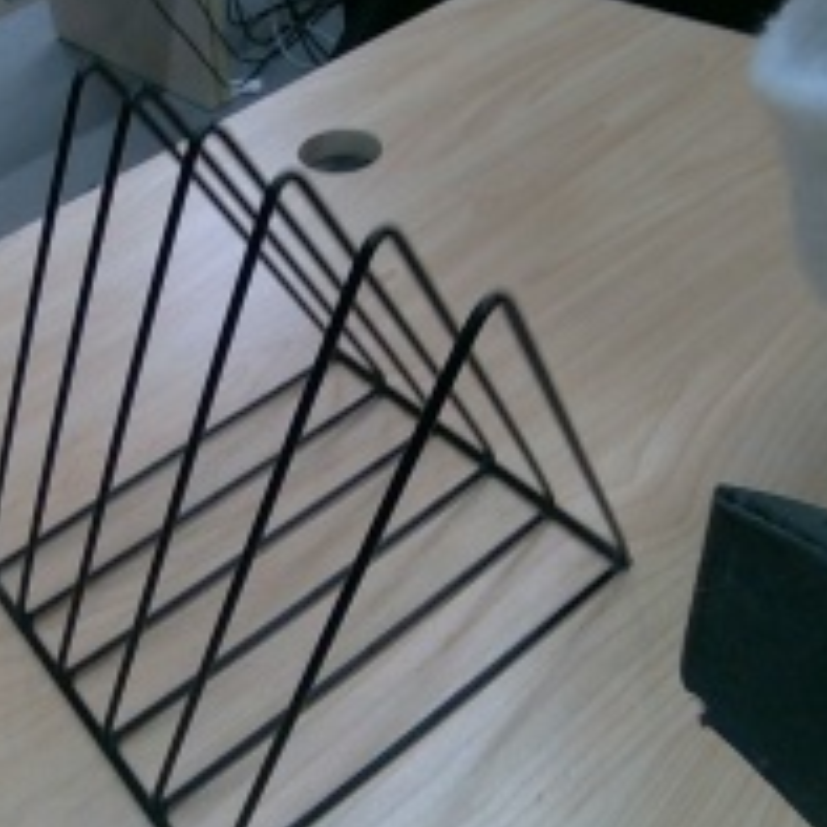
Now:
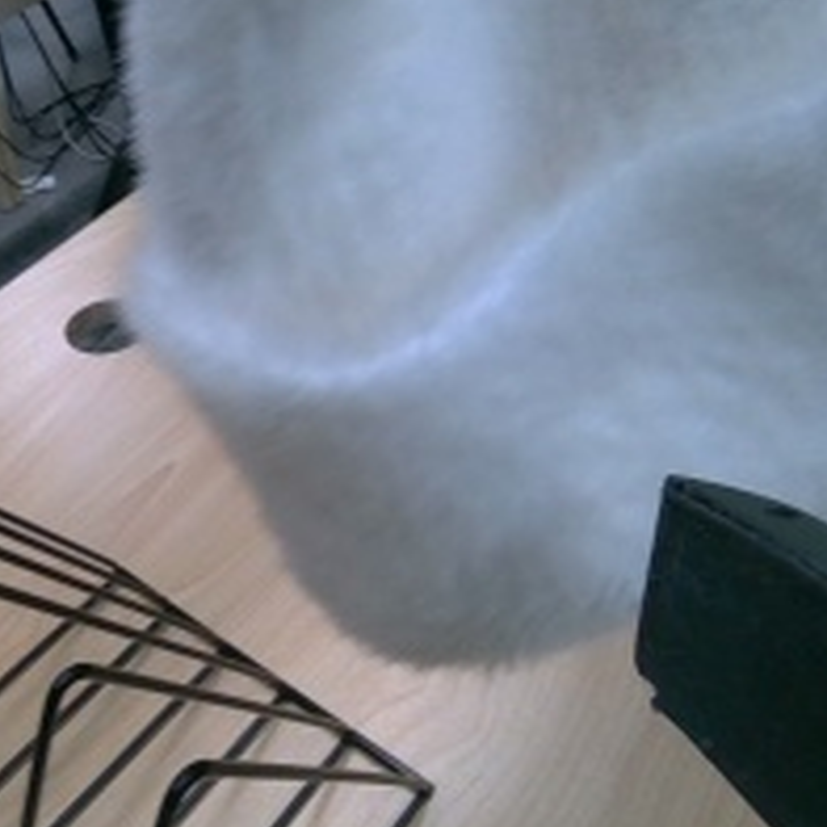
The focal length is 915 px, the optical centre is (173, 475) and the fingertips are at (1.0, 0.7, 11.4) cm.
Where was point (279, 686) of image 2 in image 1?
[485, 461]
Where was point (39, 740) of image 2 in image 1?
[282, 454]
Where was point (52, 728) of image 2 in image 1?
[295, 446]
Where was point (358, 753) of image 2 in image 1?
[561, 526]
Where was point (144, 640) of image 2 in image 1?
[379, 391]
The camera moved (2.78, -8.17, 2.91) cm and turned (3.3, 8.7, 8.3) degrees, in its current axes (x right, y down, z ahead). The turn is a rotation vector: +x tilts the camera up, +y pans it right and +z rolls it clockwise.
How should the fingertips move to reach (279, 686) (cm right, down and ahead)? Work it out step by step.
In image 1: (485, 461)
Lens distortion: small
Corrected for the turn = (485, 461) rotated by (-3.3, -8.7, -8.3) degrees = (335, 480)
Parallax in y = 480 - 686 = -206 px
Pixels from centre = 480 - 475 = 5 px
Depth = (focal length * move down - pixels from centre * move ahead) / parallax = (915 * (-8.17) - 5 * 2.91) / (-206) = (-7475.55 - 14.55) / (-206) = -7490.1 / (-206) = 36.4 cm
Right of the camera = (x - centre x) * depth / focal length = (279 - 173) * 36.4 / 915 = 4.2 cm
Down from the camera = (y - centre y) * depth / focal length = (686 - 475) * 36.4 / 915 = 8.4 cm
Offset = (right, down, depth) - fingertips = (4.2, 8.4, 36.4) - (1.0, 0.7, 11.4) = (3.2, 7.7, 25.0) cm
If I closed now, would that point be between the fingertips? no
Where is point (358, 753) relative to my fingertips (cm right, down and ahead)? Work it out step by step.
In image 1: (561, 526)
Lens distortion: small
Corrected for the turn = (561, 526) rotated by (-3.3, -8.7, -8.3) degrees = (414, 531)
Parallax in y = 531 - 753 = -222 px
Pixels from centre = 531 - 475 = 56 px
Depth = (focal length * move down - pixels from centre * move ahead) / parallax = (915 * (-8.17) - 56 * 2.91) / (-222) = (-7475.55 - 162.96) / (-222) = -7638.51 / (-222) = 34.4 cm
Right of the camera = (x - centre x) * depth / focal length = (358 - 173) * 34.4 / 915 = 7.0 cm
Down from the camera = (y - centre y) * depth / focal length = (753 - 475) * 34.4 / 915 = 10.5 cm
Offset = (right, down, depth) - fingertips = (7.0, 10.5, 34.4) - (1.0, 0.7, 11.4) = (6.0, 9.8, 23.0) cm
If I closed now, would that point be between the fingertips? no
